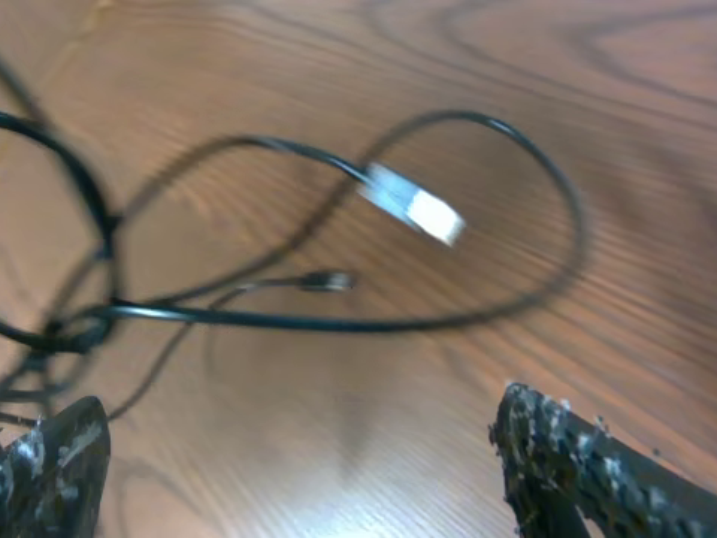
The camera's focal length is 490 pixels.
1. How far should I advance the hand so its fingertips are level with the pale plug?
10.3 inches ahead.
2. Align with the pale plug: left or right?
Confirmed: right.
